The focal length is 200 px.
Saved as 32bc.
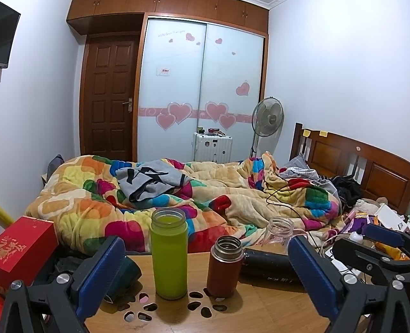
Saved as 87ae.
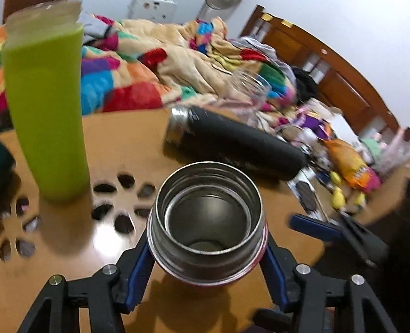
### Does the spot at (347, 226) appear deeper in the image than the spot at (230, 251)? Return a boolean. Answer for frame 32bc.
True

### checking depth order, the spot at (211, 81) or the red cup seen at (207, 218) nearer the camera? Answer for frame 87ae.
red cup seen at (207, 218)

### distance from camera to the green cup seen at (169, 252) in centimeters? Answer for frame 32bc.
28.5

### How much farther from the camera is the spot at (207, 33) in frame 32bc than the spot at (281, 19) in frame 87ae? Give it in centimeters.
88.3

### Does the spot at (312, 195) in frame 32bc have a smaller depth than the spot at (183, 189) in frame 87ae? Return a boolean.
False

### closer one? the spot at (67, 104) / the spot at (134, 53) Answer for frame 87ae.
spot at (67, 104)

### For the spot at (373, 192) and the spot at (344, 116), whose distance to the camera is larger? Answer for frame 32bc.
spot at (344, 116)

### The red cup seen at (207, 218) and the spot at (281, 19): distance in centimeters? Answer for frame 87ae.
161.9

